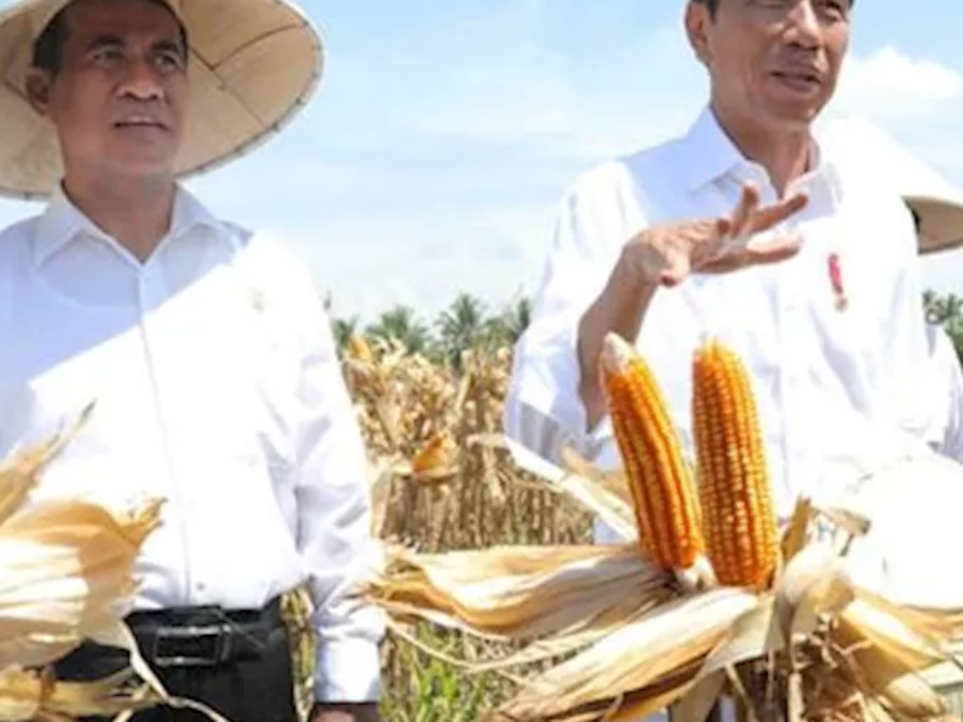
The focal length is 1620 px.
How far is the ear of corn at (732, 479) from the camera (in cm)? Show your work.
Edge pixels: (713, 340), (750, 589)
Real size ≈ 26.2 cm
Size in pixels = √((750 - 713)² + (589 - 340)²) = 252 px
Distance from the camera = focal length · real size / size in pixels = 1620 · 26.2 / 252 = 168.4 cm
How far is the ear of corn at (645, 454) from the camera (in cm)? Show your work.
Edge pixels: (620, 337), (678, 574)
Real size ≈ 25.8 cm
Size in pixels = √((678 - 620)² + (574 - 337)²) = 244 px
Distance from the camera = focal length · real size / size in pixels = 1620 · 25.8 / 244 = 171.3 cm
